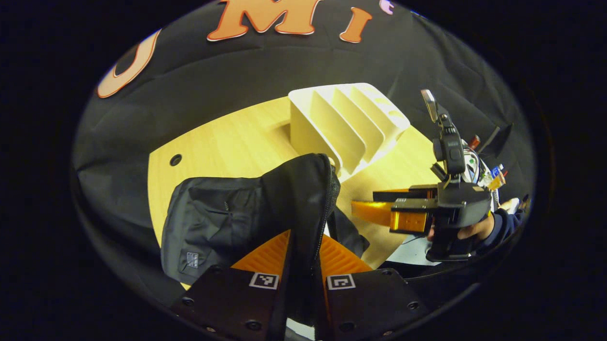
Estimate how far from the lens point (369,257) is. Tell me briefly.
The range from the camera to point (369,257) is 29.9 cm.
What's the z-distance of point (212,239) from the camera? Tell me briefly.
Measured from the camera, point (212,239) is 24.8 cm away.
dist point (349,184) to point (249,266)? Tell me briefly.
The segment joining point (349,184) and point (249,266) has a length of 39.6 cm.
